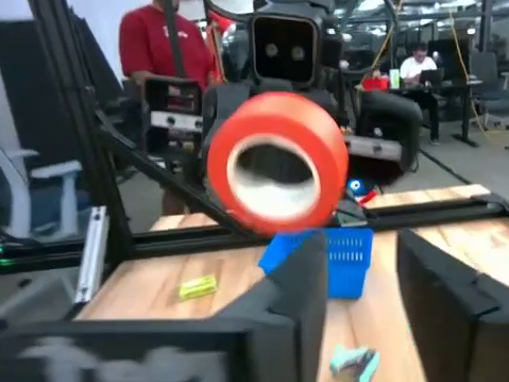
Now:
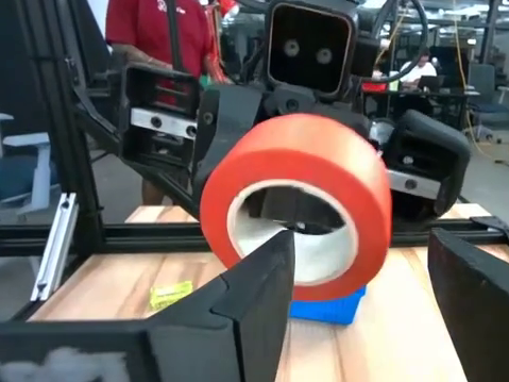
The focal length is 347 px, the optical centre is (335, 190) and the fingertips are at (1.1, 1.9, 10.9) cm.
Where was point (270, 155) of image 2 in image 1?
[251, 120]
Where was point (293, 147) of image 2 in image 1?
[267, 113]
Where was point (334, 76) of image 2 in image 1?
[308, 68]
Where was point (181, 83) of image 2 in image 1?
[187, 88]
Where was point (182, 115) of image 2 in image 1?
[190, 113]
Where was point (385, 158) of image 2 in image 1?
[357, 129]
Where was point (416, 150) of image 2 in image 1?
[379, 120]
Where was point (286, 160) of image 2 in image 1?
[263, 122]
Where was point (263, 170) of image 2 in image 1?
[247, 131]
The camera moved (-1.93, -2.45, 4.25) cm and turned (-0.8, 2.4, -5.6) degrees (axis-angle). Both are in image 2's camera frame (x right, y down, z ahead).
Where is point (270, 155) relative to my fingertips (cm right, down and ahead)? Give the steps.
In image 1: (251, 120)
Lens distortion: small
With the camera's turn undone = (251, 120) rotated by (0.8, -2.4, 5.6) degrees = (243, 105)
Disparity in y = 105 - 155 = -50 px
Pixels from centre = 105 - 190 = -85 px
Depth = (focal length * move down - pixels from centre * move ahead) / disparity = (347 * (-2.45) - (-85) * 4.25) / (-50) = (-850.15 - (-361.25)) / (-50) = -488.9 / (-50) = 9.8 cm
Right of the camera = (x - centre x) * depth / focal length = (270 - 335) * 9.8 / 347 = -1.8 cm
Down from the camera = (y - centre y) * depth / focal length = (155 - 190) * 9.8 / 347 = -1.0 cm
From the fingertips = (right, down, depth) - fingertips = (-1.8, -1.0, 9.8) - (1.1, 1.9, 10.9) = (-2.9, -2.9, -1.1) cm
If I closed now, would that point be between the fingertips? no
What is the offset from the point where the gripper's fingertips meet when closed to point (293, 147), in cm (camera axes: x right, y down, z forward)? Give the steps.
In image 1: (267, 113)
Lens distortion: small
With the camera's turn undone = (267, 113) rotated by (0.8, -2.4, 5.6) degrees = (260, 100)
Disparity in y = 100 - 147 = -47 px
Pixels from centre = 100 - 190 = -90 px
Depth = (focal length * move down - pixels from centre * move ahead) / disparity = (347 * (-2.45) - (-90) * 4.25) / (-47) = (-850.15 - (-382.5)) / (-47) = -467.65 / (-47) = 9.9 cm
Right of the camera = (x - centre x) * depth / focal length = (293 - 335) * 9.9 / 347 = -1.2 cm
Down from the camera = (y - centre y) * depth / focal length = (147 - 190) * 9.9 / 347 = -1.2 cm
From the fingertips = (right, down, depth) - fingertips = (-1.2, -1.2, 9.9) - (1.1, 1.9, 10.9) = (-2.3, -3.1, -1.0) cm
If I closed now, would that point be between the fingertips? no
